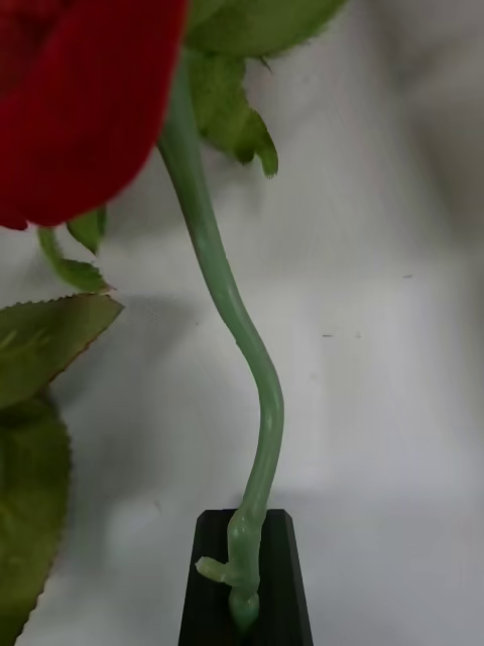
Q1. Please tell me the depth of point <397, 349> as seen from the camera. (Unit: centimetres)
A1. 9.6 centimetres

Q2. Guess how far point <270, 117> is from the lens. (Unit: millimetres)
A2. 90 millimetres

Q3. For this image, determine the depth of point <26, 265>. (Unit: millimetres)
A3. 101 millimetres

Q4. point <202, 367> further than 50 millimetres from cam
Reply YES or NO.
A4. YES

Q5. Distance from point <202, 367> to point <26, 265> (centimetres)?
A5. 5.2 centimetres

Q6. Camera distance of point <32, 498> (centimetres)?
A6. 10.1 centimetres

